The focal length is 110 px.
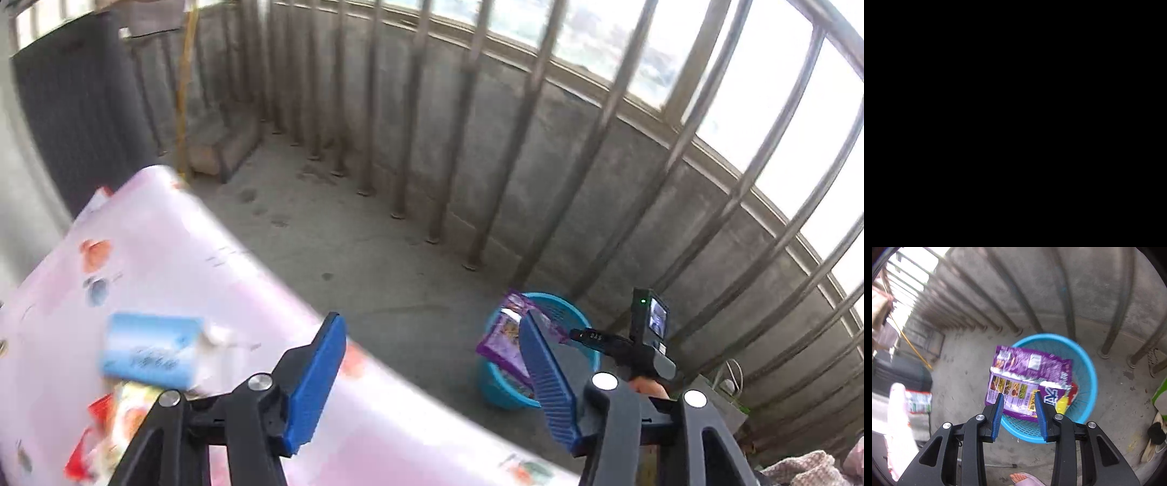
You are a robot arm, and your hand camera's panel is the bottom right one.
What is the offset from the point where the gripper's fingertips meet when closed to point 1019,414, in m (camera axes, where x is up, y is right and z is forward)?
(-0.069, 0.001, 0.116)

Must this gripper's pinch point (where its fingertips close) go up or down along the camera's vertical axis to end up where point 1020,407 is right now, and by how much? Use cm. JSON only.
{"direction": "down", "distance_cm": 5.1}

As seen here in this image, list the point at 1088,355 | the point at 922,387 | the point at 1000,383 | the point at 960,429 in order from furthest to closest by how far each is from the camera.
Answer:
1. the point at 922,387
2. the point at 1088,355
3. the point at 1000,383
4. the point at 960,429

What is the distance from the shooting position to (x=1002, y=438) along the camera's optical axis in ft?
1.496

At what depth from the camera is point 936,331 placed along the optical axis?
101.3 cm

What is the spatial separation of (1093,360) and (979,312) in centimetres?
57.7

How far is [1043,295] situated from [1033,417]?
46.3 centimetres

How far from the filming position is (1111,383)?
0.320m

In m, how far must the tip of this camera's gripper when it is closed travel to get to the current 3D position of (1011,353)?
0.156

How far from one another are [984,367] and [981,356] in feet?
0.285

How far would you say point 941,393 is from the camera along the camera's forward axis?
79.5 cm

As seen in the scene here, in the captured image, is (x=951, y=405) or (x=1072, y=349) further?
(x=951, y=405)

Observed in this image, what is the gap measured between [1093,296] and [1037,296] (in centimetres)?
24.7

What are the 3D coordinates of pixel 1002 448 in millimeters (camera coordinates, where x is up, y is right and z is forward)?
(-379, -76, 441)

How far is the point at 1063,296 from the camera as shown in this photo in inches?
9.40

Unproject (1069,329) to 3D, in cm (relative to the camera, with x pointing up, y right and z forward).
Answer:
(14.0, 18.0, 35.7)

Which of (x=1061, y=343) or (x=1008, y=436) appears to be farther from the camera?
(x=1008, y=436)

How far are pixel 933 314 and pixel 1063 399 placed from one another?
1.206m

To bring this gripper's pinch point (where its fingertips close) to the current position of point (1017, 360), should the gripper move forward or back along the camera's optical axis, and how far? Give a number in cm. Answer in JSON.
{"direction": "forward", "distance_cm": 13.1}

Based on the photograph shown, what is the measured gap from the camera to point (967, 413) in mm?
593

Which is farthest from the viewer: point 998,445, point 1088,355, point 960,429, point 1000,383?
point 998,445

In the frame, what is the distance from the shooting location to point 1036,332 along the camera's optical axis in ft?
1.762

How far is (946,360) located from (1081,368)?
1.048 meters

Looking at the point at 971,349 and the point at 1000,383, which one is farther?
the point at 971,349

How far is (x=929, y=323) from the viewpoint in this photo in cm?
108.5

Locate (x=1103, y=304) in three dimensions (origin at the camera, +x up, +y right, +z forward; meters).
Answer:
(0.243, 0.319, 0.283)

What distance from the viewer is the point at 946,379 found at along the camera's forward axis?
2.628 feet
